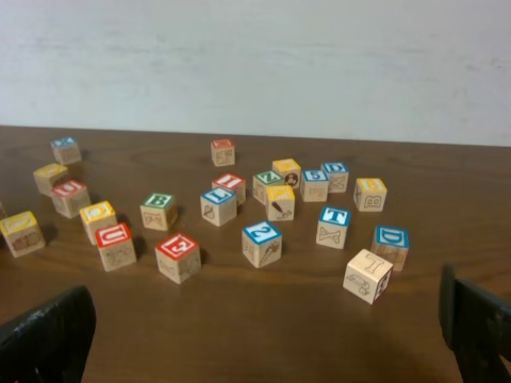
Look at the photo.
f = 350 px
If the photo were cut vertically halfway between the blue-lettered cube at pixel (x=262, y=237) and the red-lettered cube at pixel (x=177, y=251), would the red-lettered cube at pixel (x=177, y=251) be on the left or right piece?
left

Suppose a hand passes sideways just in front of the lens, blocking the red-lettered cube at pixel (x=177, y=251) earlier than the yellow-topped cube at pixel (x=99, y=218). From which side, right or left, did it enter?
right

